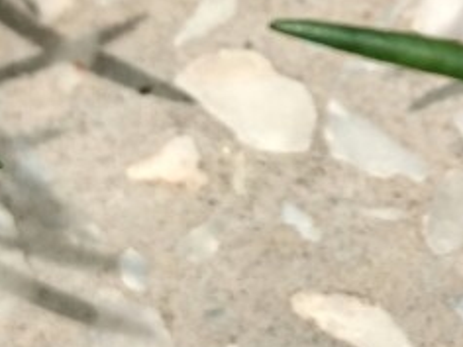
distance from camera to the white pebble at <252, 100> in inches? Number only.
7.6
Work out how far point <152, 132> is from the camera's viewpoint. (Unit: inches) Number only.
7.5
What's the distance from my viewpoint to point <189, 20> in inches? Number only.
7.8
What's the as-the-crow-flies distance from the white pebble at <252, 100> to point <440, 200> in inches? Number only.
0.7
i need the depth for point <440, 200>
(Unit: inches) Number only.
7.3
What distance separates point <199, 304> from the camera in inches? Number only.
7.0
